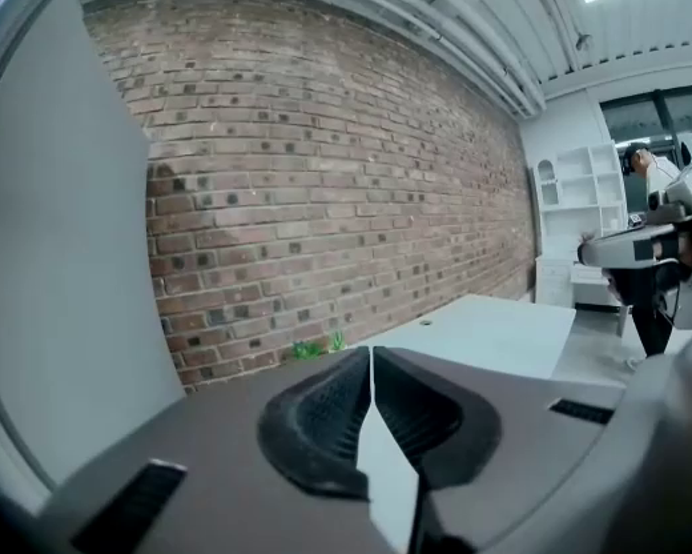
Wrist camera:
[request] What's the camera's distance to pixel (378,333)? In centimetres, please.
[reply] 84.6
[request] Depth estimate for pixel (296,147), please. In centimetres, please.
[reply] 60.8
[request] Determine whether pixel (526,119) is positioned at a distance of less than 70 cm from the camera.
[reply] No
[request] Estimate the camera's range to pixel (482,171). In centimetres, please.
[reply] 115.1
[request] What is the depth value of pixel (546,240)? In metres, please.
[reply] 1.645
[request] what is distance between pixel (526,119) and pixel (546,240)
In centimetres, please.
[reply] 159.6
